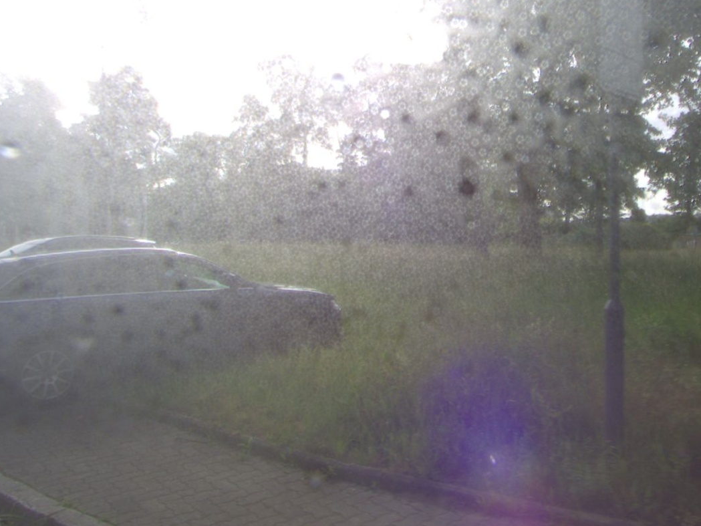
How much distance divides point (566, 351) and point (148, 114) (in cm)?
6554

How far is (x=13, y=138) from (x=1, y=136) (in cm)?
92

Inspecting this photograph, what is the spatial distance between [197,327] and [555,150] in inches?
1013

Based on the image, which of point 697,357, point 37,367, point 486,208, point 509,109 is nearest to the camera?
point 697,357

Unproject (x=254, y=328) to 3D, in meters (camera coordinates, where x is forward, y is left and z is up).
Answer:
(7.64, 1.07, -0.71)

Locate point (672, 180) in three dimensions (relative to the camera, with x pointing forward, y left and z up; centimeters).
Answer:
(1825, -938, 232)

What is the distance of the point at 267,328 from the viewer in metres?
7.82

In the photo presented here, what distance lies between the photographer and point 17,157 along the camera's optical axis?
192ft

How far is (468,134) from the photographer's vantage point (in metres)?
26.7

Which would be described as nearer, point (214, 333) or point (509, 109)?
point (214, 333)

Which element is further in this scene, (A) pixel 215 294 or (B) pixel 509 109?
(B) pixel 509 109

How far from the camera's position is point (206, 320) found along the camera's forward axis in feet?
24.0

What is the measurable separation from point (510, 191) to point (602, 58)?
27.0m

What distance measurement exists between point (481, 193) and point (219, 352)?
2552 centimetres

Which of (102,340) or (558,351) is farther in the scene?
(102,340)

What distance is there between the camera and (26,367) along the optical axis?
20.9 ft

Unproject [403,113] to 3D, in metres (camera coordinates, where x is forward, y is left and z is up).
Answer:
(62.92, -5.21, 13.90)

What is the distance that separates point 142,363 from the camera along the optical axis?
6.95 metres

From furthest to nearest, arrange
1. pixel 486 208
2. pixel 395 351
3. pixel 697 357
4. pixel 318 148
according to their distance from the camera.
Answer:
pixel 318 148 → pixel 486 208 → pixel 395 351 → pixel 697 357

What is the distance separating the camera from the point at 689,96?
54.3 ft

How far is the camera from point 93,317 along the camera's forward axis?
21.9 ft

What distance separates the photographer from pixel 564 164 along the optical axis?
28.7 meters

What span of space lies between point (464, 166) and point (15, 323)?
23083mm
